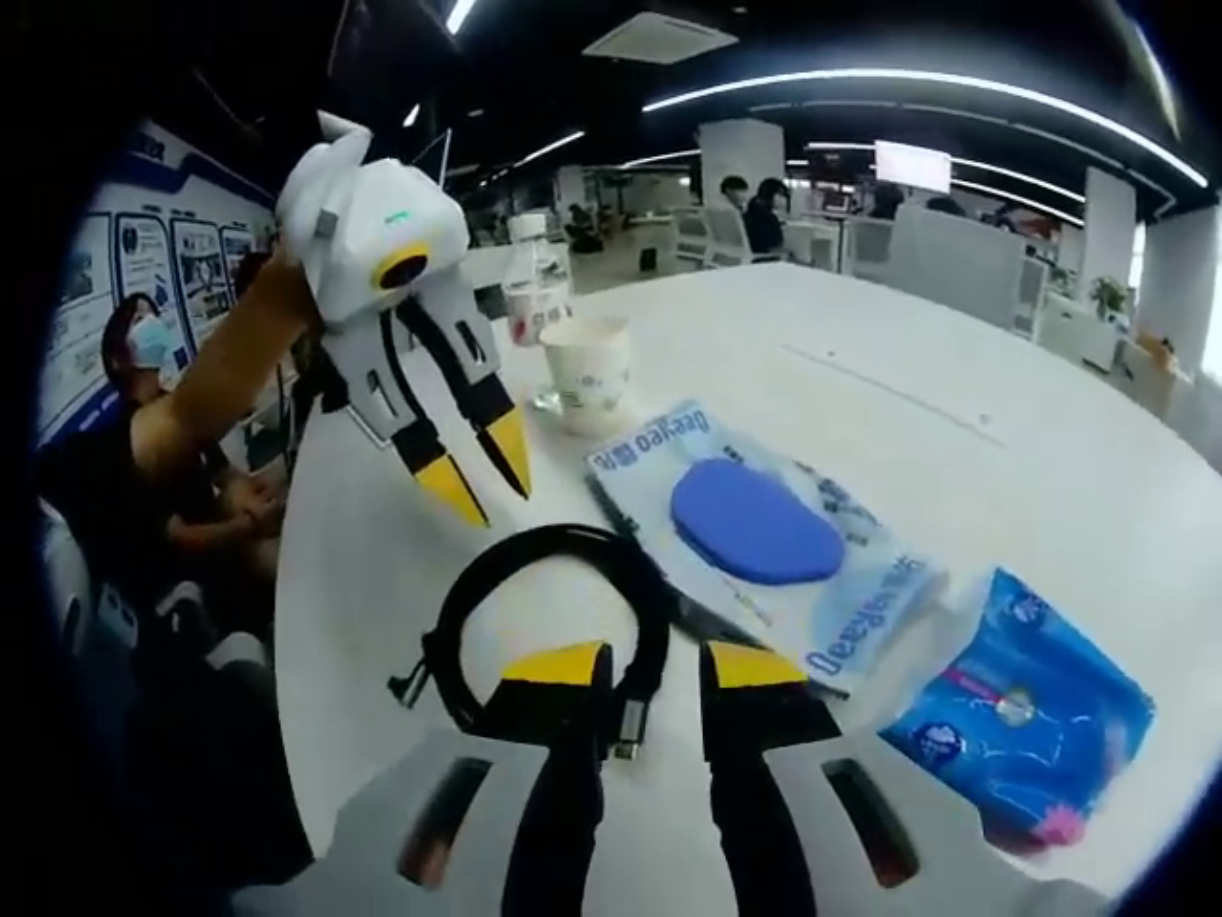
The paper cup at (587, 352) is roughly seven centimetres across.
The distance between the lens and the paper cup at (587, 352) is thirty-two centimetres.
